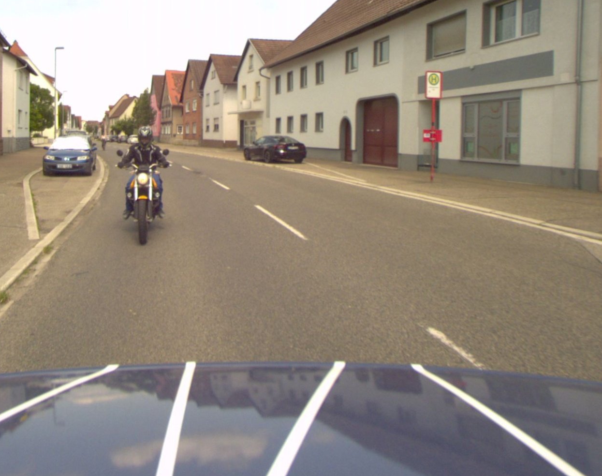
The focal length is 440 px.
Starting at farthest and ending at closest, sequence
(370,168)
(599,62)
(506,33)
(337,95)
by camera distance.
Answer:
(337,95)
(370,168)
(506,33)
(599,62)

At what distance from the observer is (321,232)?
7548 millimetres

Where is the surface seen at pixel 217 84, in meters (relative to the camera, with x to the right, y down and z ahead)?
(-8.19, -14.97, 41.29)

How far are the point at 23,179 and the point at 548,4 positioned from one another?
16059mm

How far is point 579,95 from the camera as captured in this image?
1190cm

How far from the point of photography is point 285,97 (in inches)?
1100

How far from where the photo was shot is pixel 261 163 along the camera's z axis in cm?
2218

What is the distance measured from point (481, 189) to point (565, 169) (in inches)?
73.2

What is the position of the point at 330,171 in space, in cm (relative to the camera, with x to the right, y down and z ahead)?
(101, -263, 1796)

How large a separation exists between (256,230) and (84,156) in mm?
10051

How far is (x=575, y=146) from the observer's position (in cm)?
1224

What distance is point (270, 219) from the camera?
855 centimetres

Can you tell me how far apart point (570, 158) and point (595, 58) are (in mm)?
2380

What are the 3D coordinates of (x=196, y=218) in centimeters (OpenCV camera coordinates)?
(-210, -35, 862)

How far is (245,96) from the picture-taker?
114ft

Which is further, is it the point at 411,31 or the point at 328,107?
the point at 328,107

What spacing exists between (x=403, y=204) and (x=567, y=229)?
3088mm

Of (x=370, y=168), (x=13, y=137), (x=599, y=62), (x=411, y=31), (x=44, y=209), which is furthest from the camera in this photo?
(x=13, y=137)

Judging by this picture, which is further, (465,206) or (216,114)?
(216,114)

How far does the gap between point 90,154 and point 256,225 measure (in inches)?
396

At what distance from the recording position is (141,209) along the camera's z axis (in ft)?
19.3

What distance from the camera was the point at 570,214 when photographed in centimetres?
934

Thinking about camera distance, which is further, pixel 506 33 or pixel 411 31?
pixel 411 31
